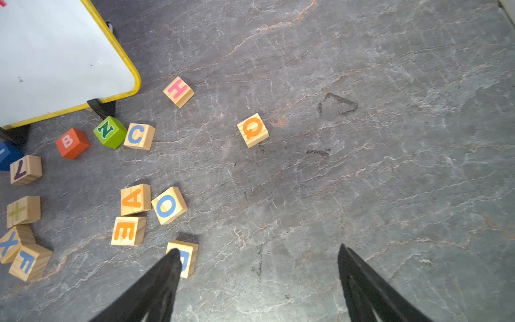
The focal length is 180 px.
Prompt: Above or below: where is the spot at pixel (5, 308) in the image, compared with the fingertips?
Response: below

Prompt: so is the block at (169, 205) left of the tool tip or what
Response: yes

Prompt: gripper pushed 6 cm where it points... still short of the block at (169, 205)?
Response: yes

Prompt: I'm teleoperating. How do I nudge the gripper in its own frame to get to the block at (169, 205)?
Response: 10.6 cm to the left / 5.3 cm down / 10.2 cm forward

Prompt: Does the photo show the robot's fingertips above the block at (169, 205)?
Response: no

